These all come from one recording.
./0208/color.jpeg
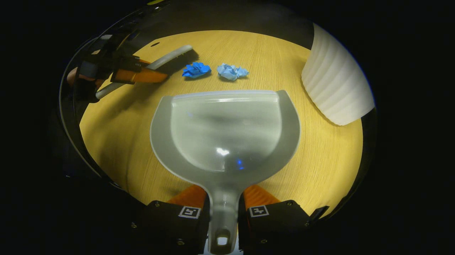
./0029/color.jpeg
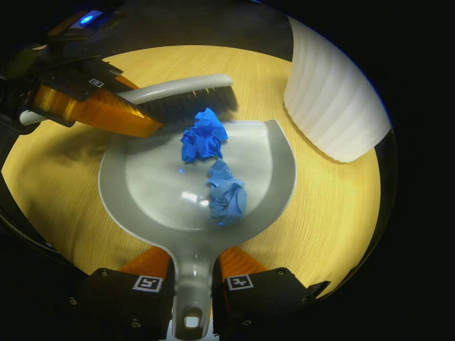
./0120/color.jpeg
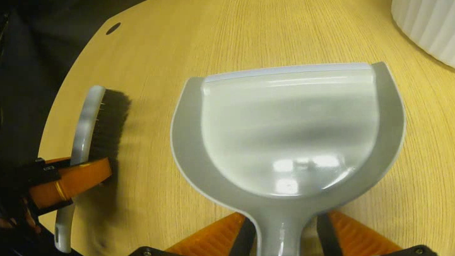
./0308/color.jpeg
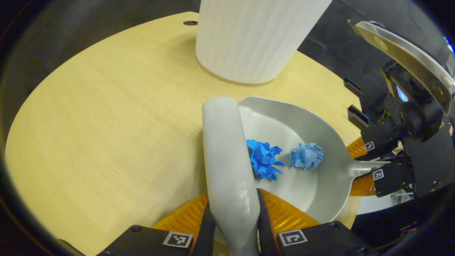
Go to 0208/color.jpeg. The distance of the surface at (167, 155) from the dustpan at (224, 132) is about 8.6 cm.
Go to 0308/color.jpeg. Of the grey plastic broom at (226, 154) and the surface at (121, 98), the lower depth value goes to the grey plastic broom at (226, 154).
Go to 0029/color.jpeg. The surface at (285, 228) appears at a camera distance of 15.7 cm.
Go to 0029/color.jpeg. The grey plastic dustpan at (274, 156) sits 17.2 cm from the camera.
